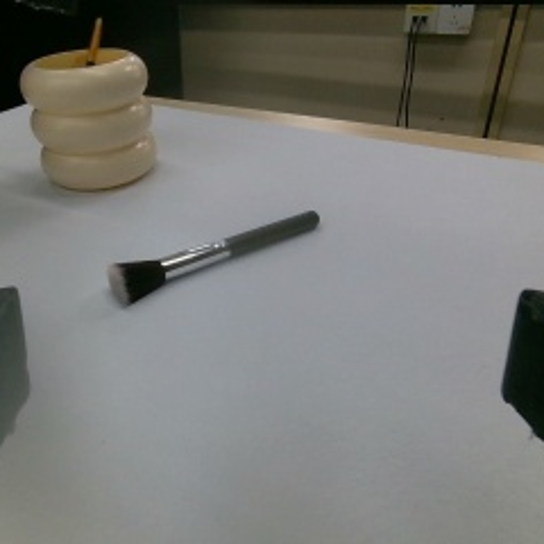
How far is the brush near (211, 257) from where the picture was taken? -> 30.7 cm.
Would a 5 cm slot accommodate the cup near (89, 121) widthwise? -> No.
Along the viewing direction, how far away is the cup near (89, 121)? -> 38.2 cm.
